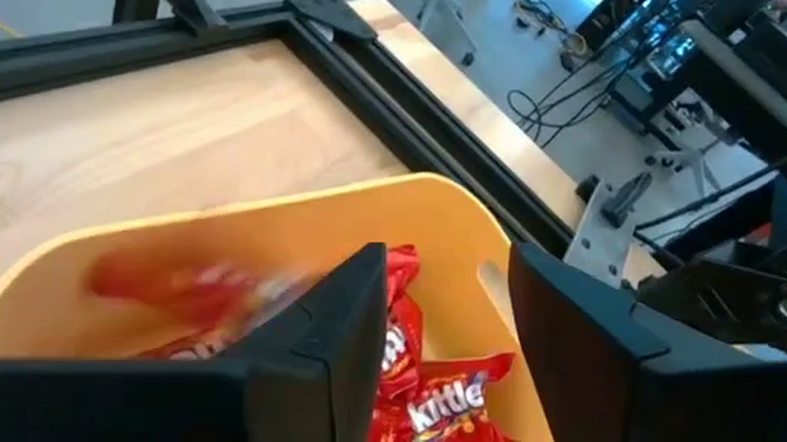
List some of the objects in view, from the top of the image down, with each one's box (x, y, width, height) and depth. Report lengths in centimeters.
- red Skittles bag: [377, 245, 46, 156], 23.5 cm
- red Skittles bag: [85, 250, 232, 110], 19.5 cm
- red Skittles bag: [370, 352, 144, 90], 22.3 cm

